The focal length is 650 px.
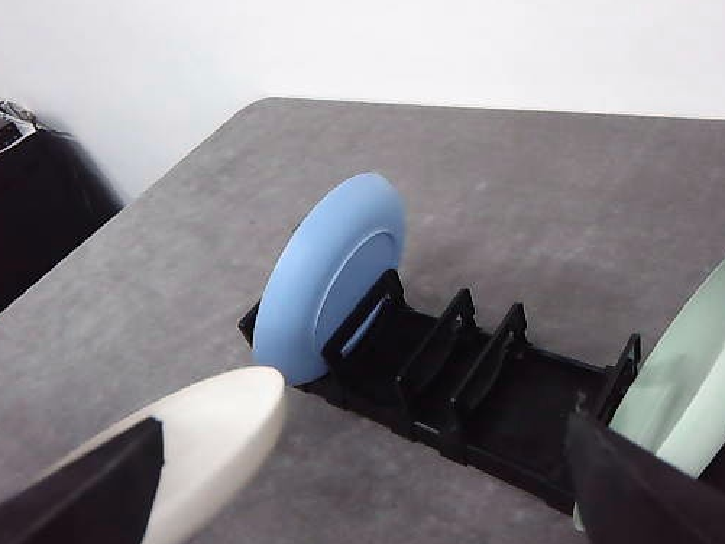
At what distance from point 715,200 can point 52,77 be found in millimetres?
1478

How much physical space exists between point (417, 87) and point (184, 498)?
724 mm

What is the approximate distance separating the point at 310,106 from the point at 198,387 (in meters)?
0.701

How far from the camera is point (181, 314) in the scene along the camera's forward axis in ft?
2.517

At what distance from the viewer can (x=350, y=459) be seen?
0.544m

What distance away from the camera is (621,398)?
483mm

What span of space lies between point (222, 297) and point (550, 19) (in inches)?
19.36

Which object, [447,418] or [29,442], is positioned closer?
[447,418]

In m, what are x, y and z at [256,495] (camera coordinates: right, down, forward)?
(-0.088, 0.187, 0.546)

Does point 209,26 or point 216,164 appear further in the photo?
point 209,26

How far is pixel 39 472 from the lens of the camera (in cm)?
65.2

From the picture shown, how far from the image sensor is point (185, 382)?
2.234ft

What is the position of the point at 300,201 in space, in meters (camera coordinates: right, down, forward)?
(-0.082, -0.093, 0.863)

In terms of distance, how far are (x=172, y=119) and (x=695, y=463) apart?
4.178 ft

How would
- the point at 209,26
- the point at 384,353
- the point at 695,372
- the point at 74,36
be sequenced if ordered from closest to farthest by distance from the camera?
the point at 695,372 → the point at 384,353 → the point at 209,26 → the point at 74,36

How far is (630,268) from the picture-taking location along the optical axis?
1.966ft

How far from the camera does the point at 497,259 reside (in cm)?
66.5

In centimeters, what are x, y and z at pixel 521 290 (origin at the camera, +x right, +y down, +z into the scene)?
(15.2, 1.7, 62.4)

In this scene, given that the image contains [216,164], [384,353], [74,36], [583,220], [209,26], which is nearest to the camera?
[384,353]

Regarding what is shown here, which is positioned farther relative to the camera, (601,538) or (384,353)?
(384,353)

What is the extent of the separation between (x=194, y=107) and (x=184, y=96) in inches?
1.11

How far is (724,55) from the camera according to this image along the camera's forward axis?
0.663 meters

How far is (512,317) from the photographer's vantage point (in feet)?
1.685
